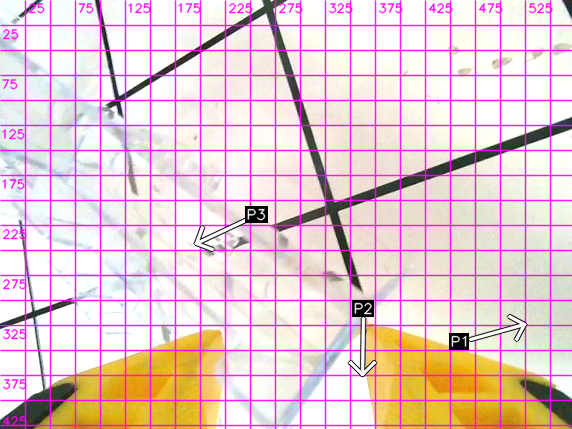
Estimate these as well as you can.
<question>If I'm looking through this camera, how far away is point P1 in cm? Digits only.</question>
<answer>11.7</answer>
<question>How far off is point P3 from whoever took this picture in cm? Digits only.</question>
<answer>17.1</answer>
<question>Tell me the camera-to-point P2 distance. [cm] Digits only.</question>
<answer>13.7</answer>
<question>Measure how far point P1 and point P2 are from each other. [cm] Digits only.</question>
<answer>5.9</answer>
